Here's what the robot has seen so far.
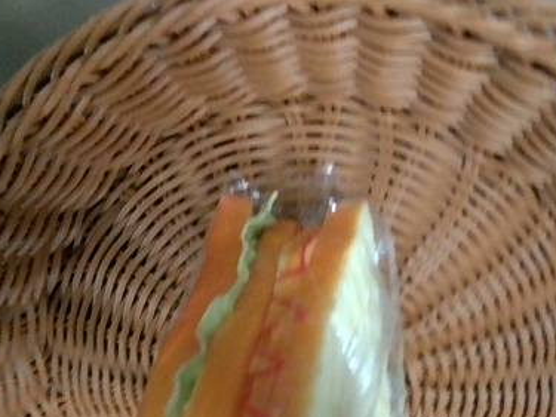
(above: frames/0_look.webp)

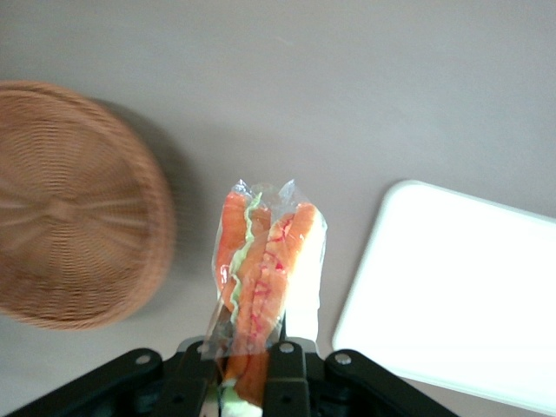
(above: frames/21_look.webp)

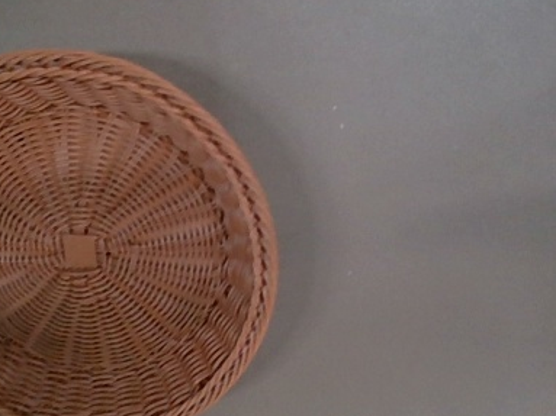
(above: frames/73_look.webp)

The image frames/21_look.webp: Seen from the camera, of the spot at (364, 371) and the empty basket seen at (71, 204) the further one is the empty basket seen at (71, 204).
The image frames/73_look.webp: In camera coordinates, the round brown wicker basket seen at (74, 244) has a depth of 42.0 cm.
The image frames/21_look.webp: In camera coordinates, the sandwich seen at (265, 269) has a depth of 13.4 cm.
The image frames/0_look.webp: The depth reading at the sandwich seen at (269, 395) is 12.7 cm.
